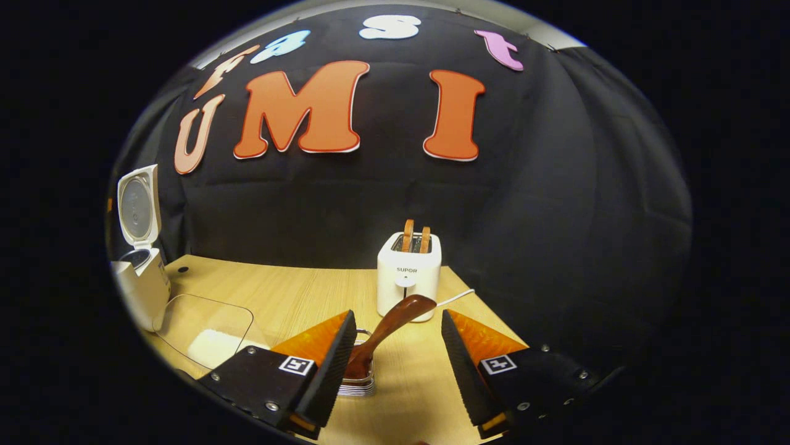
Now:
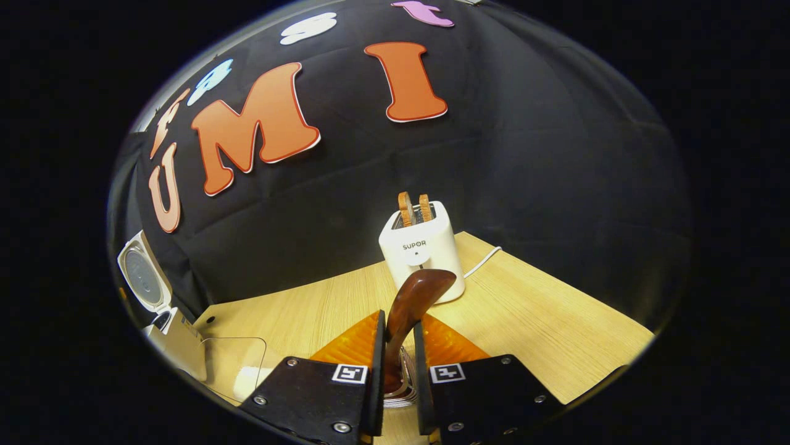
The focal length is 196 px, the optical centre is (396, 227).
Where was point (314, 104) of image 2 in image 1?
[365, 112]
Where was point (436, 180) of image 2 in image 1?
[440, 217]
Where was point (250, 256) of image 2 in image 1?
[249, 227]
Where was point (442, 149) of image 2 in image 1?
[458, 190]
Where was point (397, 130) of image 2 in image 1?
[425, 162]
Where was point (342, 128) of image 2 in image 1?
[379, 144]
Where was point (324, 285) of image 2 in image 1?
[306, 275]
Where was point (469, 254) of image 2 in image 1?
[446, 289]
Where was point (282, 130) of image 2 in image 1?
[327, 126]
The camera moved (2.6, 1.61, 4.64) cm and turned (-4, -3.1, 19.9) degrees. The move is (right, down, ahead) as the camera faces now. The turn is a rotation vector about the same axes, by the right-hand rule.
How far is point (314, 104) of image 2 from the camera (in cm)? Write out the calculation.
In image 1: (365, 112)
Lens distortion: too large to triangulate
Estimated depth ~ 32.7 cm
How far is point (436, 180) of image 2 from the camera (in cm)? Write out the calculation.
In image 1: (440, 217)
Lens distortion: small
Corrected for the turn = (440, 217) rotated by (4, 3.1, -19.9) degrees = (443, 187)
Disparity in x = 443 - 436 = 7 px, too small to triangulate
Estimated depth ~ 48.1 cm
